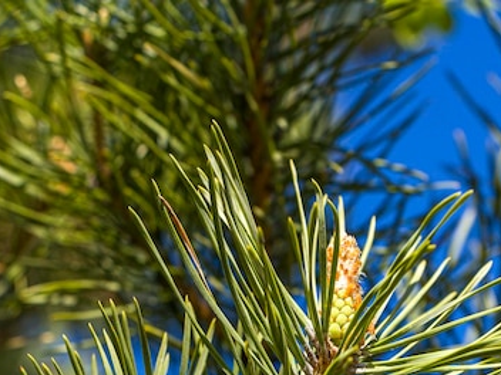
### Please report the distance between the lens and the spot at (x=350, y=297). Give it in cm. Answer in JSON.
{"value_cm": 32}

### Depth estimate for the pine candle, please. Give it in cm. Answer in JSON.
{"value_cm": 32}

